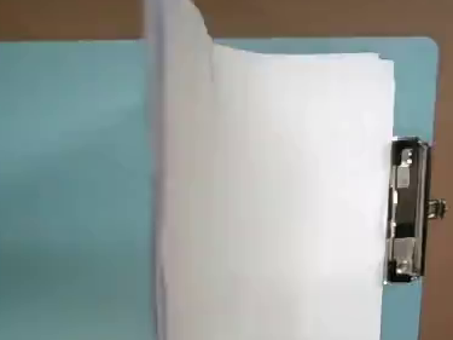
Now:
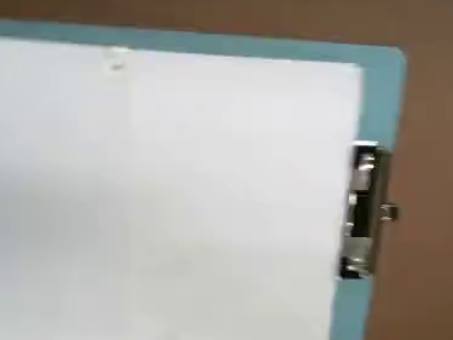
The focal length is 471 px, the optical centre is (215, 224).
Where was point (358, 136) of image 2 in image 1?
[394, 130]
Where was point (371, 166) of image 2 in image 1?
[410, 161]
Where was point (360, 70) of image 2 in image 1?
[391, 61]
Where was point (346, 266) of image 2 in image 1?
[394, 270]
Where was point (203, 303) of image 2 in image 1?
[245, 320]
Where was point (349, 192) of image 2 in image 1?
[391, 191]
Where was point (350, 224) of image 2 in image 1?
[394, 224]
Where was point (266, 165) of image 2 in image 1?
[302, 168]
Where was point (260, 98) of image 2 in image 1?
[291, 99]
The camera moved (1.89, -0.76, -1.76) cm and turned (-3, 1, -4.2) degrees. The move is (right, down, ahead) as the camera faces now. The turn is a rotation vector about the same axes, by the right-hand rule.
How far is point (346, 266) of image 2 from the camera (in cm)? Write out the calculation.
Match in image 1: (394, 270)
Lens distortion: small
With the camera's turn undone = (394, 270) rotated by (3, -1, 4.2) degrees = (381, 258)
Parallax in x = 381 - 346 = 35 px
Pixels from centre = 381 - 215 = 166 px
Depth = (focal length * move right - pixels from centre * move ahead) / parallax = (471 * 1.89 - 166 * (-1.76)) / 35 = (890.19 - (-292.16)) / 35 = 1182.35 / 35 = 33.8 cm
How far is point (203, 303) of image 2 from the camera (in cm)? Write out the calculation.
Match in image 1: (245, 320)
Lens distortion: small
With the camera's turn undone = (245, 320) rotated by (3, -1, 4.2) degrees = (230, 296)
Parallax in x = 230 - 203 = 27 px
Pixels from centre = 230 - 215 = 15 px
Depth = (focal length * move right - pixels from centre * move ahead) / parallax = (471 * 1.89 - 15 * (-1.76)) / 27 = (890.19 - (-26.4)) / 27 = 916.59 / 27 = 33.9 cm
